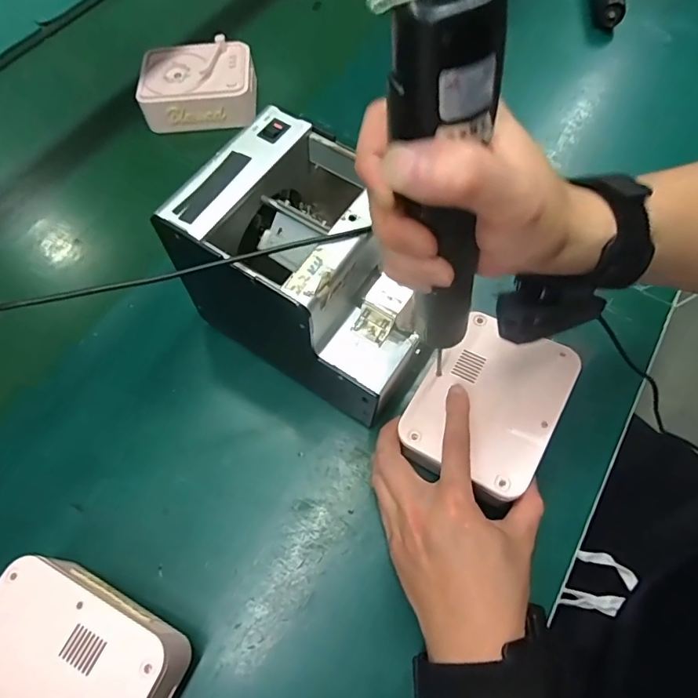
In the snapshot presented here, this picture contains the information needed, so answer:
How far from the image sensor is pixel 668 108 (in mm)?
574

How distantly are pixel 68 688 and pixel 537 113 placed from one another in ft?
2.188

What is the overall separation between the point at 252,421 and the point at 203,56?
436mm

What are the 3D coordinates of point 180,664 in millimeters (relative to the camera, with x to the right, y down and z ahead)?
(-107, 201, 305)

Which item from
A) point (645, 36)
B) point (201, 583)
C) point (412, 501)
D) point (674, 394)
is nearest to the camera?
point (412, 501)

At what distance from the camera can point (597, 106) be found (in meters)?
0.568

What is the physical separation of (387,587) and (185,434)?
0.199 m

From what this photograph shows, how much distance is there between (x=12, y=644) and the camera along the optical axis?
288 mm

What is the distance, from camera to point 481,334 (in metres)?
0.381

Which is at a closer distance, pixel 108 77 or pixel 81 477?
pixel 81 477

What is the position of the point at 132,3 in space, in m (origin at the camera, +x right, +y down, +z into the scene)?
(-0.402, -0.642, 0.892)

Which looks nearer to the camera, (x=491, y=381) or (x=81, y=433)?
(x=491, y=381)

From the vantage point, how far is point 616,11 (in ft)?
1.955

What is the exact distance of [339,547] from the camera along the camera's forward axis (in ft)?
1.181

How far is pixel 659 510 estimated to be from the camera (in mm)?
431

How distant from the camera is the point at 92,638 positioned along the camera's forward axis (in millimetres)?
286

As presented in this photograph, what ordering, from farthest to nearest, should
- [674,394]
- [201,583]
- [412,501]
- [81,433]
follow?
[674,394] > [81,433] > [201,583] > [412,501]

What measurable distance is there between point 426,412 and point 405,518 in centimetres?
8.0

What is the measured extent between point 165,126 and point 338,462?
0.438 metres

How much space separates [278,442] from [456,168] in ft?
0.918

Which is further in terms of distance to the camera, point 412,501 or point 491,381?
point 491,381

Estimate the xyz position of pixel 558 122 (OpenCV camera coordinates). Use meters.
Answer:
(0.241, -0.260, 0.551)

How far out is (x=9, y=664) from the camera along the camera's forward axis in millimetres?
283
